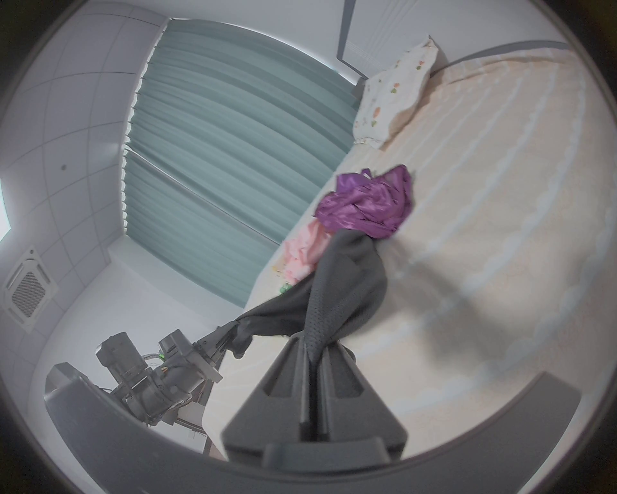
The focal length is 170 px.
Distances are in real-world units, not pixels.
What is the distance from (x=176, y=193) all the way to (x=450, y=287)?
2.393m

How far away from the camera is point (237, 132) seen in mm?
1270

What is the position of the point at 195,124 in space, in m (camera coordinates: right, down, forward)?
(-1.098, -1.198, 1.204)

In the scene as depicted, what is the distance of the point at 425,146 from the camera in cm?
28.2

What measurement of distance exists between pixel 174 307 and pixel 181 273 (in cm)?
57.3

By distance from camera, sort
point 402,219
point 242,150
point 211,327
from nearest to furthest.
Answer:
point 402,219
point 242,150
point 211,327

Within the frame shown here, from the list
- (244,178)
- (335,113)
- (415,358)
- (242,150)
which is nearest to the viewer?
(415,358)

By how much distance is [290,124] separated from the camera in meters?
1.228

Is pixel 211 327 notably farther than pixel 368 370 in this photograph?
Yes

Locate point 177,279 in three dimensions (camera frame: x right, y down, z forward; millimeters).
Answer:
(-2194, 529, 2345)

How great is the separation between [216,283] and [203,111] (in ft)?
7.742

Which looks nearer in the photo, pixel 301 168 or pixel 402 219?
pixel 402 219

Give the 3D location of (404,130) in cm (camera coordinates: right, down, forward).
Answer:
(30.4, -37.0, 41.4)

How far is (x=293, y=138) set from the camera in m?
1.295

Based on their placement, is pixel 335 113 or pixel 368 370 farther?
pixel 335 113

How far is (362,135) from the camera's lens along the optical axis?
2.417 feet

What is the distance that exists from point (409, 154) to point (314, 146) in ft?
3.963

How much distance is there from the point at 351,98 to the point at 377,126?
101.6 centimetres

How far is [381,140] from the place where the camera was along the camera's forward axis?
47.6cm

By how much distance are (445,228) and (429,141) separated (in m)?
0.246

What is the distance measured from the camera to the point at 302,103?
3.679ft

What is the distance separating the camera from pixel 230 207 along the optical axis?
67.43 inches

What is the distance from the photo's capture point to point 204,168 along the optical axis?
1.467 meters
